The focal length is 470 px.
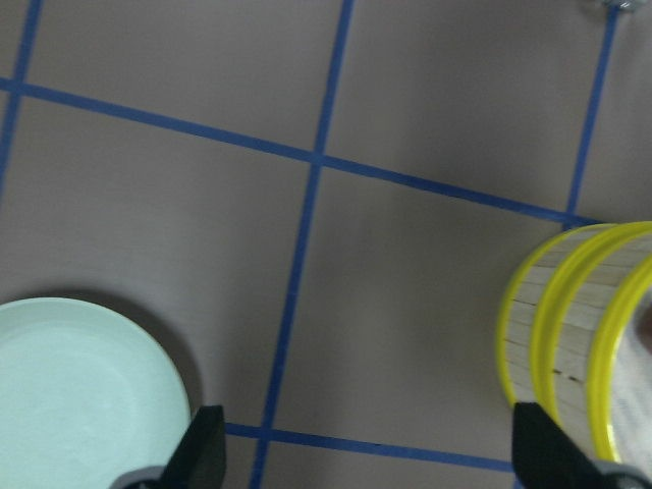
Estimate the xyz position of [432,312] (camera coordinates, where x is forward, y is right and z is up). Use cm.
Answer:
(43.5, 9.4, -6.3)

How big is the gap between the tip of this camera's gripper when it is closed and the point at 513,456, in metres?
0.048

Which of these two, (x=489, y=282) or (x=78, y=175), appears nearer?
(x=78, y=175)

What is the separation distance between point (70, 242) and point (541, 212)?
0.422m

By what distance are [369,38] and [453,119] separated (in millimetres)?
107

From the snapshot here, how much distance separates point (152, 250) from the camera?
1.313ft

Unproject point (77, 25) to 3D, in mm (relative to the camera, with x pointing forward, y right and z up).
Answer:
(392, -211, 182)

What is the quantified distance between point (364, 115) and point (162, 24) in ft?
0.620

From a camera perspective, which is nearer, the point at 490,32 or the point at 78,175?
the point at 78,175

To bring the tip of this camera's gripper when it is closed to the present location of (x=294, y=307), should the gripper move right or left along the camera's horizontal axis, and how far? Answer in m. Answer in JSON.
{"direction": "left", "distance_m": 0.043}

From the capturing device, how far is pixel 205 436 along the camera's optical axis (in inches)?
5.01

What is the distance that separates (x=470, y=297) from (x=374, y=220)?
11.6cm

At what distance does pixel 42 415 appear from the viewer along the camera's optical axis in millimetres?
379

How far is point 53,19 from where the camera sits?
38.9 cm

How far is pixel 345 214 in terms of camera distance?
0.423 m

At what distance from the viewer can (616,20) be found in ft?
1.500

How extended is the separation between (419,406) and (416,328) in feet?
0.238

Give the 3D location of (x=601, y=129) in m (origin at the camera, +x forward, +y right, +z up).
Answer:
(0.456, 0.263, 0.110)

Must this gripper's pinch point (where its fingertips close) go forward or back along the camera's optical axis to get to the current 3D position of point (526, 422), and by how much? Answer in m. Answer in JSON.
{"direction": "back", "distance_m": 0.023}

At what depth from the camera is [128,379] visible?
392 mm

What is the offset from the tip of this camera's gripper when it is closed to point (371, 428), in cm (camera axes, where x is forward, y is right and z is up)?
(26.7, 2.5, -10.9)

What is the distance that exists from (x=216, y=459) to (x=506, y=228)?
1.229 ft

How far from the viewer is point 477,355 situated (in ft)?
1.448

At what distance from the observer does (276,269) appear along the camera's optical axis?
415 mm
